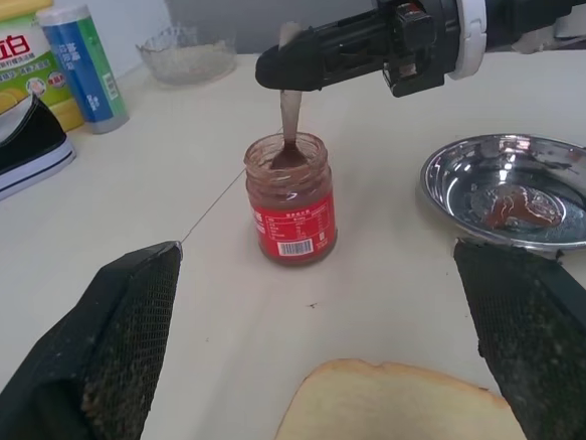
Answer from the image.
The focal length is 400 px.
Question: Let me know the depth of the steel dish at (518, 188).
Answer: About 31.9 cm

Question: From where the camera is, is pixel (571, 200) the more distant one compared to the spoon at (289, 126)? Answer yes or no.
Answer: Yes

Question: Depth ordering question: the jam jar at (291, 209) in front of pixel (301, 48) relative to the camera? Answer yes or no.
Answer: No

